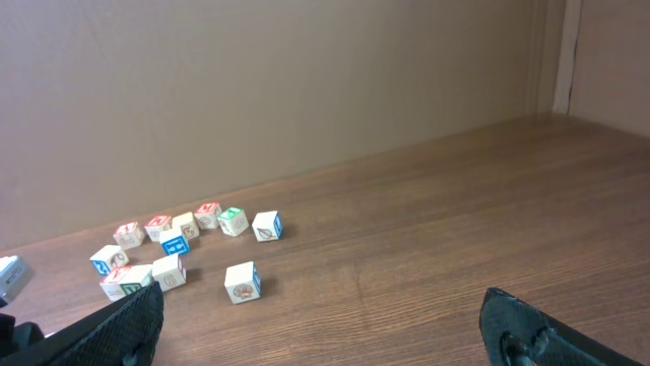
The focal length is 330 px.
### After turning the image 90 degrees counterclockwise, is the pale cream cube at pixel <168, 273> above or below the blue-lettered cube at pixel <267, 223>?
below

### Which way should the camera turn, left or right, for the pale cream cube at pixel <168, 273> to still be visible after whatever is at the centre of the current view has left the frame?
left

